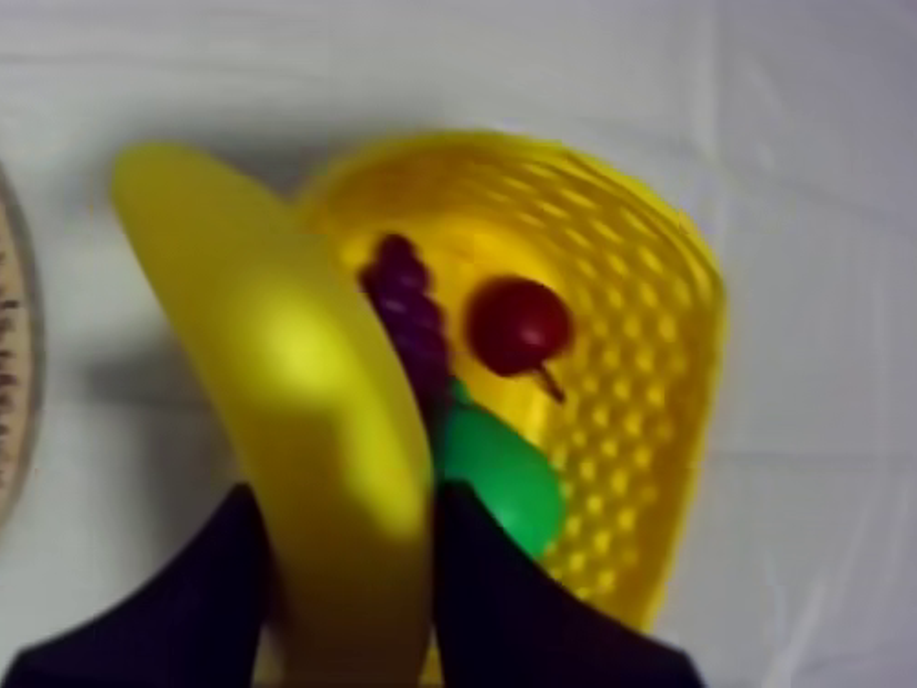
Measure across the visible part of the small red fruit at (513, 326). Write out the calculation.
Actual size ≈ 4.8 cm
Endpoints: (470, 307), (565, 350)
Size in pixels = √((565 − 470)² + (350 − 307)²) = 104 px
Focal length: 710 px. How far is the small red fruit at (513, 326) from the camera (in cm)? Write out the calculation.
Distance = focal length × actual size ÷ size in pixels = 710 × 4.8 ÷ 104 = 32.8 cm
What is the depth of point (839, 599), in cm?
40.6
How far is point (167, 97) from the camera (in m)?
0.310
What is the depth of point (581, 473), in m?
0.329
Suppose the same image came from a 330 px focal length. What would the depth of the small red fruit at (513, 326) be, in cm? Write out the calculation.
Distance = focal length × actual size ÷ size in pixels = 330 × 4.8 ÷ 104 = 15.2 cm
